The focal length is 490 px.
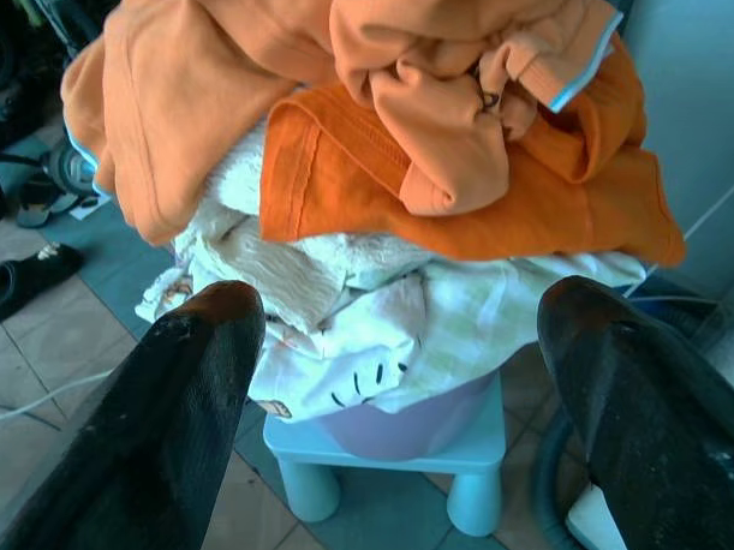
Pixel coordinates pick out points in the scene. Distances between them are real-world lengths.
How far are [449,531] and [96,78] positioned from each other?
2.585 feet

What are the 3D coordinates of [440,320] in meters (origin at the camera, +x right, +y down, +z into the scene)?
(0.037, 0.022, 0.243)

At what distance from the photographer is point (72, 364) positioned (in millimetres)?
1012

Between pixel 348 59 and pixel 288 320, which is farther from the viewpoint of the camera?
pixel 288 320

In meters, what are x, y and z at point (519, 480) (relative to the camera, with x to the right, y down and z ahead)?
(0.257, 0.347, 0.817)

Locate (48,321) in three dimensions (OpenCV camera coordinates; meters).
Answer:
(-0.698, 0.101, 1.081)

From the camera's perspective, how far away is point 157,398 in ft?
0.20

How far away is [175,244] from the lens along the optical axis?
287mm

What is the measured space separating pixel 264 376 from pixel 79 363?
931mm

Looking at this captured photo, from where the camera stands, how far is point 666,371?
0.06m

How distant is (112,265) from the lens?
1.16 metres

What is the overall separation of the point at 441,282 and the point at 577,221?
0.08m

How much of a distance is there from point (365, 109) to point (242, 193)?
0.07 meters

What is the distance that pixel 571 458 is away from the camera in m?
0.80

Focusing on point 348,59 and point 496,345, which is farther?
point 496,345

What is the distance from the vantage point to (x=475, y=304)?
24.6 centimetres

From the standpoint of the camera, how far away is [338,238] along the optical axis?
241 mm

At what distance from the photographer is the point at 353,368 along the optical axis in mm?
244

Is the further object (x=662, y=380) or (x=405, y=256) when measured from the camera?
(x=405, y=256)

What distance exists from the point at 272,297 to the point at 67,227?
123.7cm

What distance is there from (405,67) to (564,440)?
772 millimetres

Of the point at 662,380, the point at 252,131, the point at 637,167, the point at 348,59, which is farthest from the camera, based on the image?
the point at 637,167

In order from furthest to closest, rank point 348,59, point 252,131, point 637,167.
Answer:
point 637,167 → point 252,131 → point 348,59
